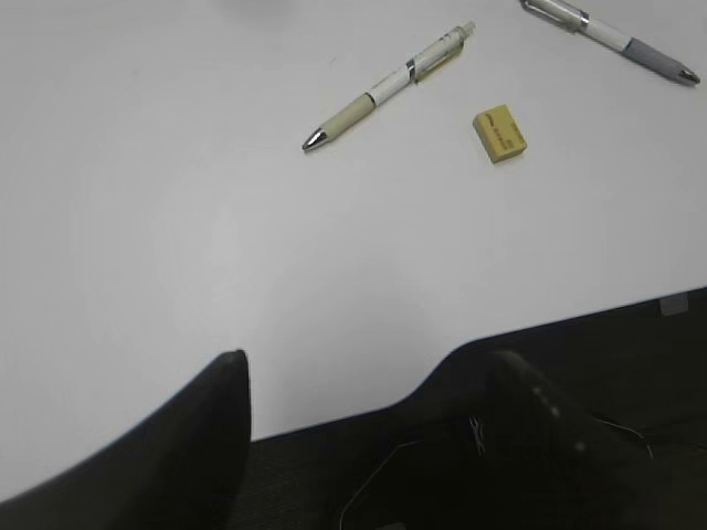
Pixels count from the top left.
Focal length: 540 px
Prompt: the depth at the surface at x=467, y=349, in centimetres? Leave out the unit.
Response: 31.7

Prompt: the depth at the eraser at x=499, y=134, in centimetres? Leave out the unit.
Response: 34.1

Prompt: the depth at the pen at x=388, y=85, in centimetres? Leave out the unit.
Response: 34.8

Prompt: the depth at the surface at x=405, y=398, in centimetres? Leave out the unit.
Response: 31.5

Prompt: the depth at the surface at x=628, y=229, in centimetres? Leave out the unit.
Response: 34.0

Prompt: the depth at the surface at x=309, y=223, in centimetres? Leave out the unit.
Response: 32.5

